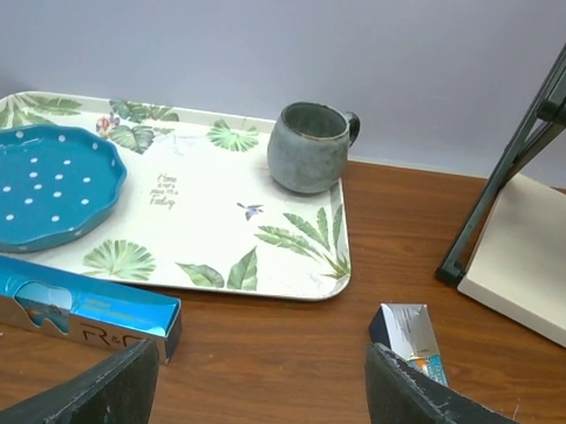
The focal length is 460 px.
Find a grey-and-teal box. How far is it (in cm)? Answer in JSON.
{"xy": [11, 291], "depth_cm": 37.8}
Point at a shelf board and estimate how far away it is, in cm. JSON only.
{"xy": [557, 265], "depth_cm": 52.6}
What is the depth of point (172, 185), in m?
0.55
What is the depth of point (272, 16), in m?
0.54
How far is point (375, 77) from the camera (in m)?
0.59
